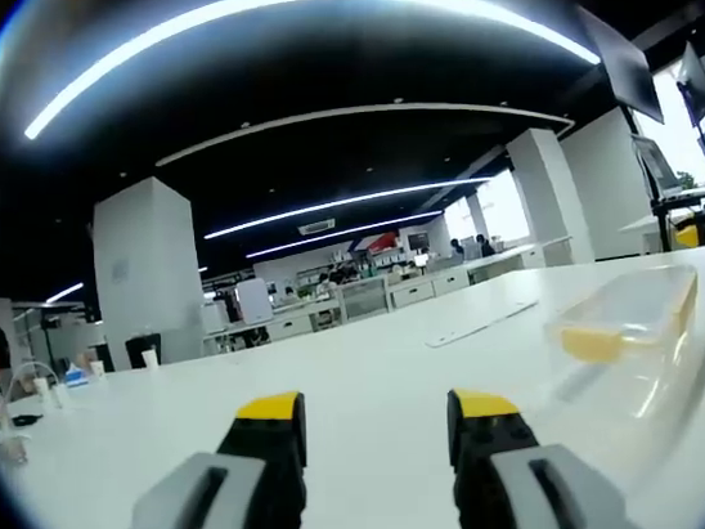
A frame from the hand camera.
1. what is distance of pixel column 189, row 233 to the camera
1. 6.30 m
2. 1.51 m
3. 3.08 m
3
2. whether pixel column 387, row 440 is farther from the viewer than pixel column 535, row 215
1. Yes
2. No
2
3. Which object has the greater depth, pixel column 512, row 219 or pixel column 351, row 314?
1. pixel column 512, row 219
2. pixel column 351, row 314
1
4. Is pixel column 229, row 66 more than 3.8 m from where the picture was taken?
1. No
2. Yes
1
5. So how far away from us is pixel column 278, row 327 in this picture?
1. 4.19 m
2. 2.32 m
2
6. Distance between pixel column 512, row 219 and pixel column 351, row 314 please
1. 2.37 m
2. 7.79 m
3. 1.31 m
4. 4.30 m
4
